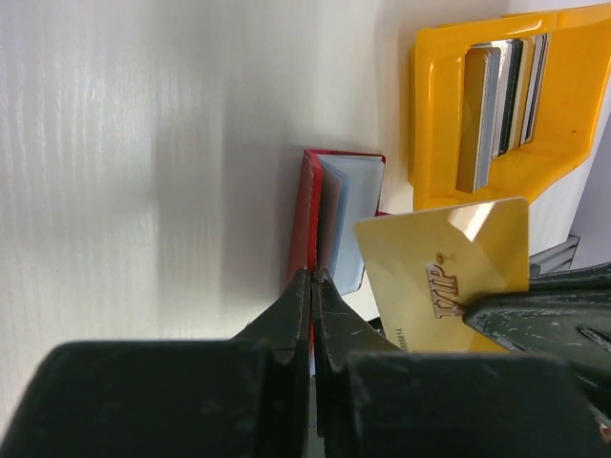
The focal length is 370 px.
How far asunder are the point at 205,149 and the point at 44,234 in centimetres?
7.5

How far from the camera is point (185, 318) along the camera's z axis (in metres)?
0.196

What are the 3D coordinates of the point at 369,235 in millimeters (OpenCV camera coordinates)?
(23, 2, 144)

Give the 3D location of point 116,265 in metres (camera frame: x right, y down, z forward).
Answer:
(-0.086, 0.016, 0.165)

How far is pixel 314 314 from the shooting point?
97mm

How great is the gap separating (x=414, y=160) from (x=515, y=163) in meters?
0.107

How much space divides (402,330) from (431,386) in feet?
0.447

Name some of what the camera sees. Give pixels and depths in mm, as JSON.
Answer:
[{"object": "gold card marked VIP", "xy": [439, 268], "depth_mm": 139}, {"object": "yellow bin", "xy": [439, 125], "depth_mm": 236}]

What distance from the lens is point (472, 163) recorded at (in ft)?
0.787

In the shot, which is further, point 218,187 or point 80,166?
point 218,187

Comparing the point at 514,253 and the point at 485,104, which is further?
the point at 485,104

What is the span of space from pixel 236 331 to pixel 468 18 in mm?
279

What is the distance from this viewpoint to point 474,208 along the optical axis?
125 millimetres

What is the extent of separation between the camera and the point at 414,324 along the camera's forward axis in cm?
15.6

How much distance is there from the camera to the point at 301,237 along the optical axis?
8.17 inches

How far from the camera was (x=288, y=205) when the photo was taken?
22.0 cm

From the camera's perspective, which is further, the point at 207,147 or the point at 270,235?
the point at 270,235

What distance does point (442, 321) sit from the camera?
148mm
